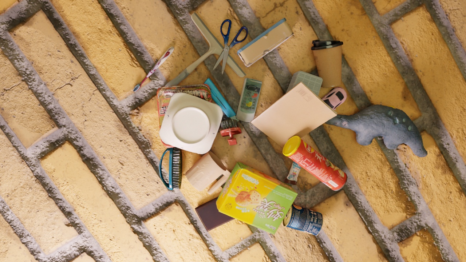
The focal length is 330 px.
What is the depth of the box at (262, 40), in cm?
99.4
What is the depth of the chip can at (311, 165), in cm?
103.7
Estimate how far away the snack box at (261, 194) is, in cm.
105.5
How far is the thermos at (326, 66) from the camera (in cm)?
100.8
